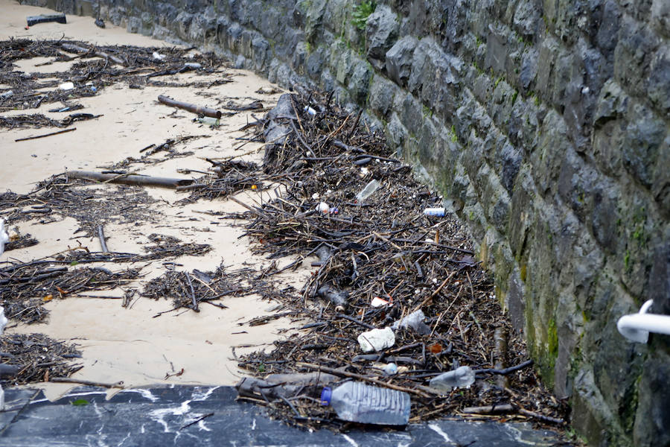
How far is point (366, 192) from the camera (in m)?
5.512
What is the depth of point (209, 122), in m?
7.781
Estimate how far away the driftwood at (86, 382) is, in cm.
323.4
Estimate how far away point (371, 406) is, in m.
2.871
